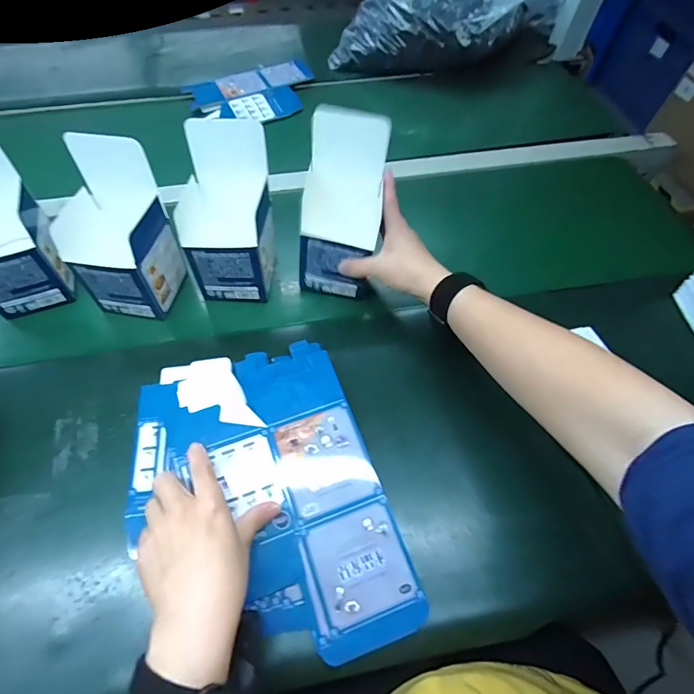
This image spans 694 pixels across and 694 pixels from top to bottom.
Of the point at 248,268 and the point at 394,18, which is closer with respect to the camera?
the point at 248,268

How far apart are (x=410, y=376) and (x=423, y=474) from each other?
0.097m

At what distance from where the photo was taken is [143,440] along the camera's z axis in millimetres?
395

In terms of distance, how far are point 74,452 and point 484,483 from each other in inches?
15.61

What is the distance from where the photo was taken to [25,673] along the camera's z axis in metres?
0.311

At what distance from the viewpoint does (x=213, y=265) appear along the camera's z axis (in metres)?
0.437

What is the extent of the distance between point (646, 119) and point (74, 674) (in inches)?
93.99

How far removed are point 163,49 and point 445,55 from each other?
1.865 ft

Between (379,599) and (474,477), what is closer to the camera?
(379,599)

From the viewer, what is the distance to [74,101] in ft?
2.210

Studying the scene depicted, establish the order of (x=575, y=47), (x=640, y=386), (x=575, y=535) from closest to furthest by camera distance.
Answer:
(x=640, y=386), (x=575, y=535), (x=575, y=47)

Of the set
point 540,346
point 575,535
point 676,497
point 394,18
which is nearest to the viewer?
point 676,497

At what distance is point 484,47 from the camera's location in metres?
0.683

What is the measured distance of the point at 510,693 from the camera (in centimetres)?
37.3

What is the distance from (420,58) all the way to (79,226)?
64.2 centimetres

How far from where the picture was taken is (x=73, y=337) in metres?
0.480

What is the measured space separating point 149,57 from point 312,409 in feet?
2.710

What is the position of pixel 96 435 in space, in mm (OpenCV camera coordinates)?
(-251, 87, 396)

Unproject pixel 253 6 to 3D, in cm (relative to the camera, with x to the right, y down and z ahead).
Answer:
(-51.6, -187.6, 208.3)

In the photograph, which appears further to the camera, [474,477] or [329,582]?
[474,477]

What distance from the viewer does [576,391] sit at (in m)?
0.307

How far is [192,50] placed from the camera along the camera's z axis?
77.4 cm

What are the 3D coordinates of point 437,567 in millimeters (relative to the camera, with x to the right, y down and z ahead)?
(75, 188, 372)
